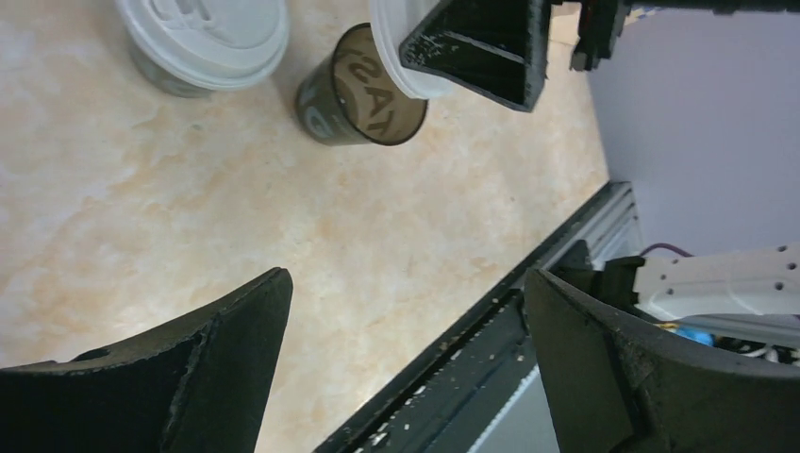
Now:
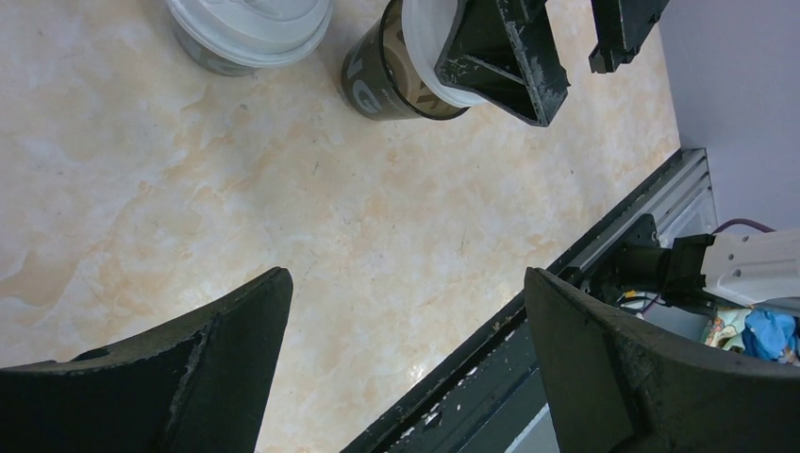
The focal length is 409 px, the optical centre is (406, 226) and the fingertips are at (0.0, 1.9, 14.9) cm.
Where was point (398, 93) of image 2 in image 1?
[349, 121]
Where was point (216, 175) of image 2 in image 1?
[165, 192]
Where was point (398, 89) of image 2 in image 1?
[349, 117]
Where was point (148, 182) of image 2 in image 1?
[93, 197]
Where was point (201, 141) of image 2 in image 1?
[151, 158]
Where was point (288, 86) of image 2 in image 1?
[242, 109]
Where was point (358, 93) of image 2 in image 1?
[310, 119]
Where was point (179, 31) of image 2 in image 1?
[135, 52]
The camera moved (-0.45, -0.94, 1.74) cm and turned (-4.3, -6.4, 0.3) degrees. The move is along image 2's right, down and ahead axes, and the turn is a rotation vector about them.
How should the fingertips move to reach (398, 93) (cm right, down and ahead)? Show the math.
Match in image 1: (349, 121)
Lens distortion: small
With the camera's turn undone = (349, 121) rotated by (4.3, 6.4, -0.3) degrees = (394, 89)
Disparity in x = 394 - 398 = -4 px, too small to triangulate
Estimated depth ~ 26.1 cm
Right of the camera = (x - centre x) * depth / focal length = (398 - 406) * 26.1 / 409 = -0.5 cm
Down from the camera = (y - centre y) * depth / focal length = (93 - 226) * 26.1 / 409 = -8.5 cm
Offset = (right, down, depth) - fingertips = (-0.5, -8.5, 26.1) - (0.0, 1.9, 14.9) = (-0.5, -10.4, 11.2) cm
Would the fingertips close on that exact spot? no
